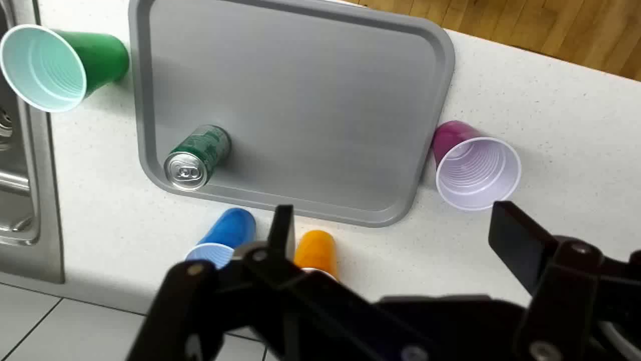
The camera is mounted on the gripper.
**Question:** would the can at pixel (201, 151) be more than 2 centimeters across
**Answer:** Yep

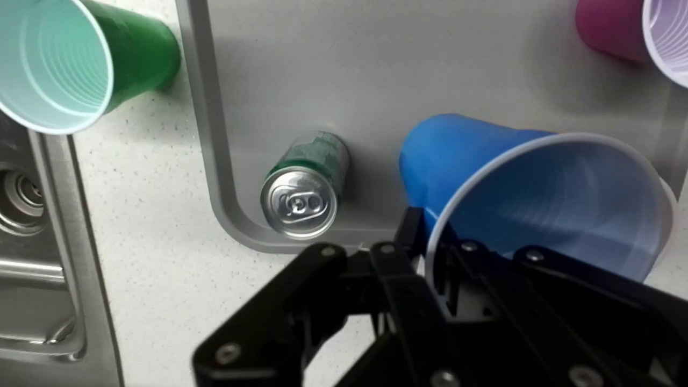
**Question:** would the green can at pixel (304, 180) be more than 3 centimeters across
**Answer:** Yep

